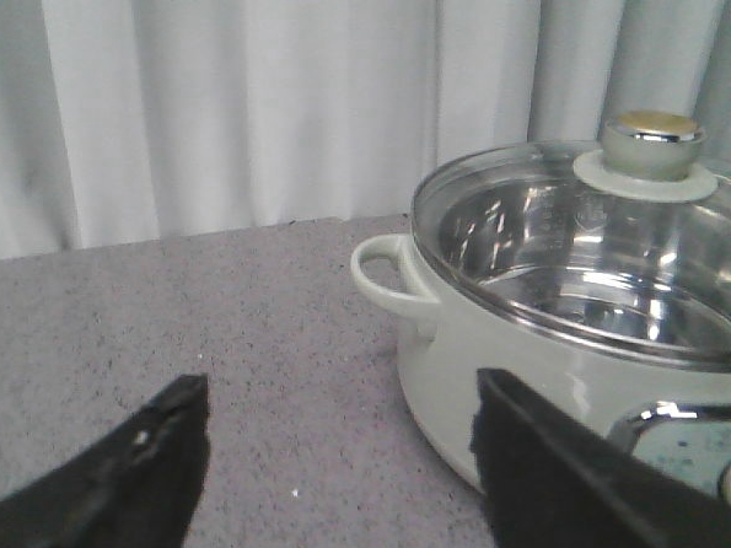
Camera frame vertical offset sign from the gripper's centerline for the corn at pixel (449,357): not in frame
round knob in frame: yes
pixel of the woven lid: no woven lid in this image
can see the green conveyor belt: no
